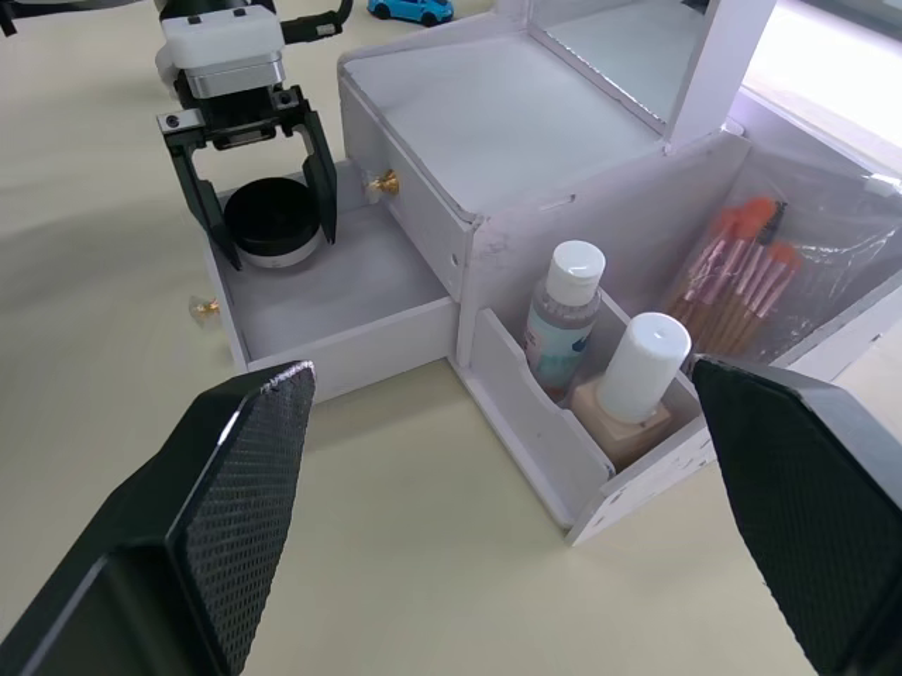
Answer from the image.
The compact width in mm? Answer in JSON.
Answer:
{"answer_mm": 52}
